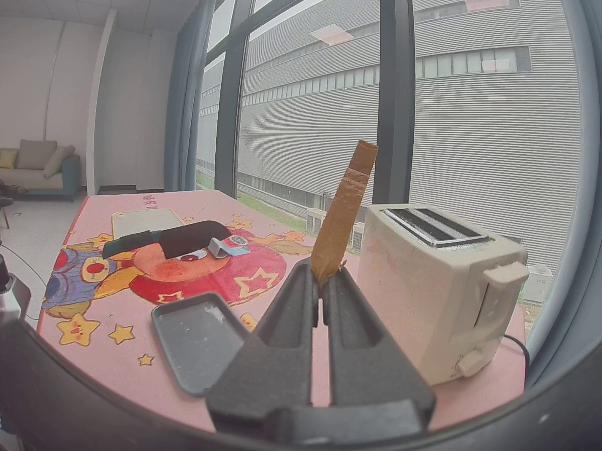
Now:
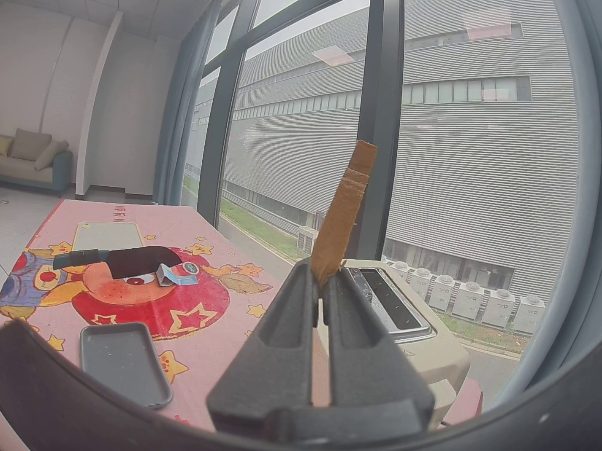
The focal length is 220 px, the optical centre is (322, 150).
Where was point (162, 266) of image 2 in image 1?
[213, 240]
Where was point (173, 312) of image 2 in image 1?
[238, 279]
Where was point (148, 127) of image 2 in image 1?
[153, 122]
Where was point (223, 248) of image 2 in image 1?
[262, 221]
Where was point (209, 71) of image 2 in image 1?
[212, 58]
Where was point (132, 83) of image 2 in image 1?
[132, 80]
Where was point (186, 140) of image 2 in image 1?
[196, 130]
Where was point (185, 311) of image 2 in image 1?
[249, 277]
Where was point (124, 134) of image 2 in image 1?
[130, 132]
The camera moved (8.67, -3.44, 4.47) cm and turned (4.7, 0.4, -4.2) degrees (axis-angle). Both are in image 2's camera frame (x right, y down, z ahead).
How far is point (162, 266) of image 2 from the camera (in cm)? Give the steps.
Same point in image 1: (213, 240)
Lens distortion: too large to triangulate
Depth ≈ 37.7 cm
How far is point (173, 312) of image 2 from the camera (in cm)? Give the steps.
Same point in image 1: (238, 279)
Lens distortion: too large to triangulate
Depth ≈ 28.5 cm
